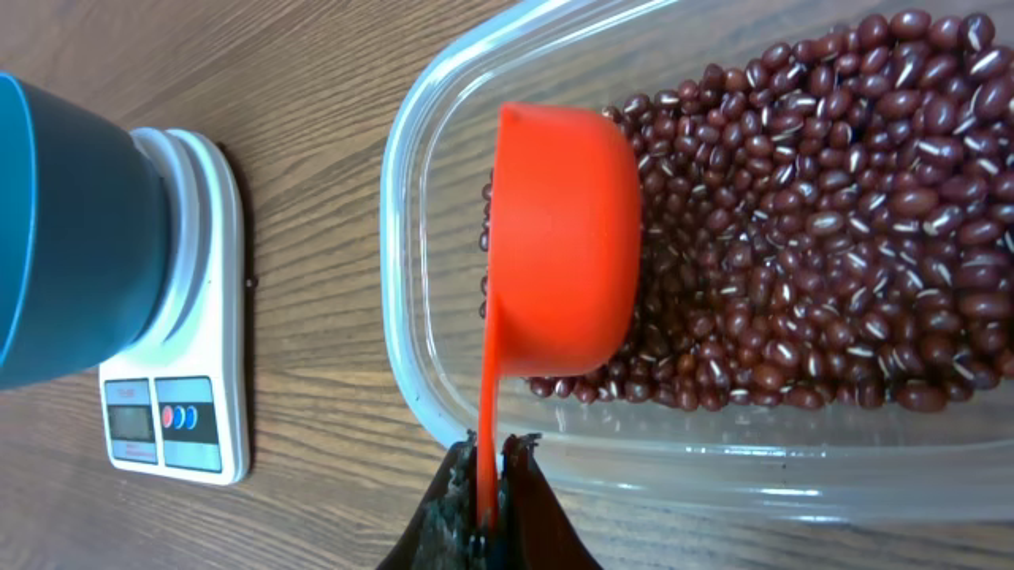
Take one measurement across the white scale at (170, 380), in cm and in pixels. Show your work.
True span ≈ 21.0 cm
Edges: (166, 131), (176, 478)
Apparent span = √((176 − 166)² + (478 − 131)²) = 347 px
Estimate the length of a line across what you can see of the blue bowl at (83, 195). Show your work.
True span ≈ 13.2 cm
Edges: (84, 111), (84, 368)
Apparent span = 368 − 111 = 257 px
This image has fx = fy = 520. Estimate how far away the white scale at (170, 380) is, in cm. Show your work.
Depth = focal length × true span / apparent span = 520 × 21.0 / 347 = 31.5 cm
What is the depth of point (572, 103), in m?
0.201
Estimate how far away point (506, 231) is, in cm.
9.3
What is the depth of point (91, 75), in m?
0.475
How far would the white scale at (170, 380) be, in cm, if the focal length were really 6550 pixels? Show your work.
Depth = focal length × true span / apparent span = 6550 × 21.0 / 347 = 396.4 cm
